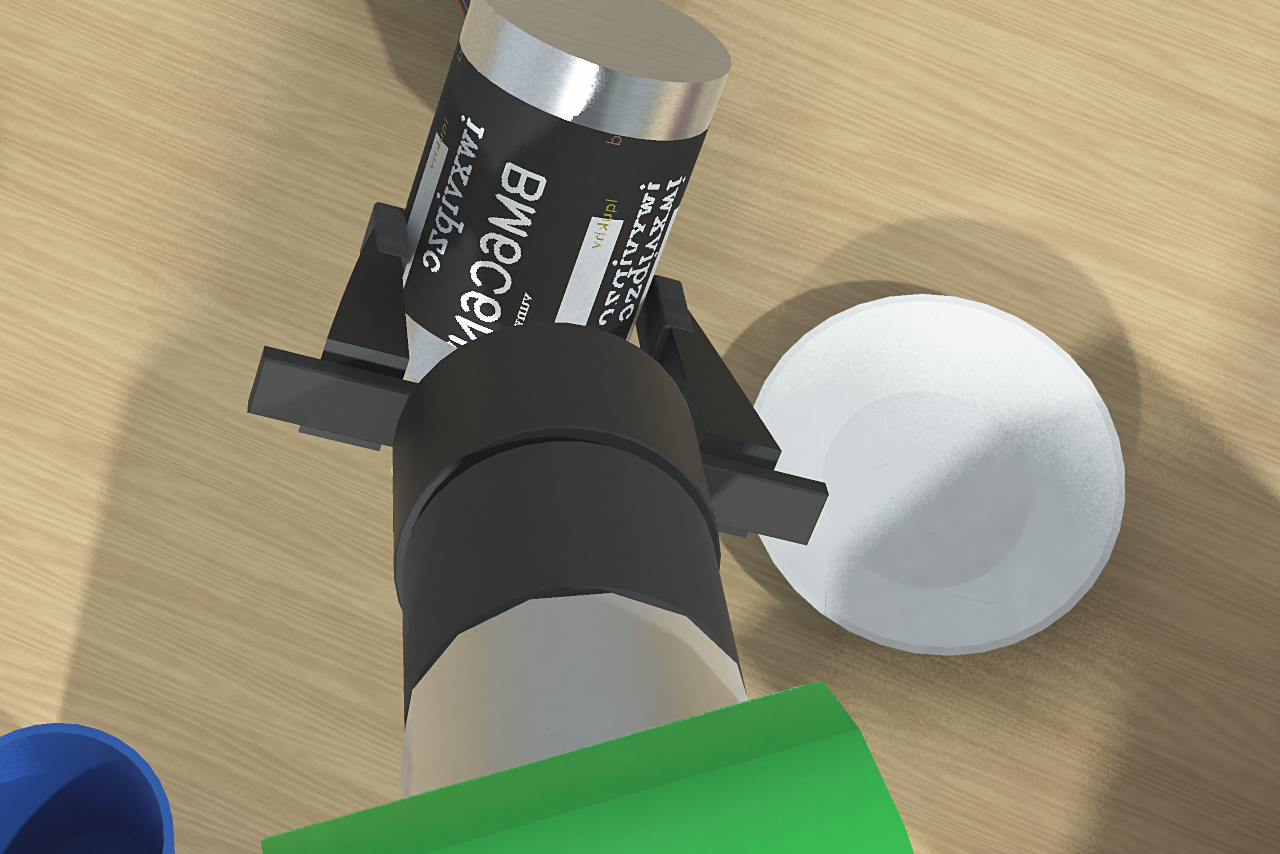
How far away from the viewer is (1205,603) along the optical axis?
893mm

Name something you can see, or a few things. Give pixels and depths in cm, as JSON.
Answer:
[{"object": "plate", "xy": [944, 473], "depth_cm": 90.2}]

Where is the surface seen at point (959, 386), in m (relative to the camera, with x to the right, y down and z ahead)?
(0.121, -0.015, 0.913)

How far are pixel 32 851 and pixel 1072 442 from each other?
0.400m

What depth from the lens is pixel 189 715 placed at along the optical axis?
0.857 metres

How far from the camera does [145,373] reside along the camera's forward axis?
903 millimetres

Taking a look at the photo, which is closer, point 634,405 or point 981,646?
point 634,405

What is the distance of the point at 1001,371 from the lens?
35.77 inches

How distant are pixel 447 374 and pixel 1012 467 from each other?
44.1 centimetres

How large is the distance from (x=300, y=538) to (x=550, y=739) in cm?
50.9

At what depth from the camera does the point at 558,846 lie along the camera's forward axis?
0.351 m

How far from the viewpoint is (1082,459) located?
0.894m

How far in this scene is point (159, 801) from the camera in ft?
2.444

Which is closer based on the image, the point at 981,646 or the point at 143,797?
the point at 143,797

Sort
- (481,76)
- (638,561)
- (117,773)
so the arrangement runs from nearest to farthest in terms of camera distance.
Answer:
(638,561) → (481,76) → (117,773)

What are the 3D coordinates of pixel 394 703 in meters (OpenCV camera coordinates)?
(-0.088, 0.099, 0.863)

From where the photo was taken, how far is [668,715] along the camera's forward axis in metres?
0.397

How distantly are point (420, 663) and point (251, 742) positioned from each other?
0.439 metres
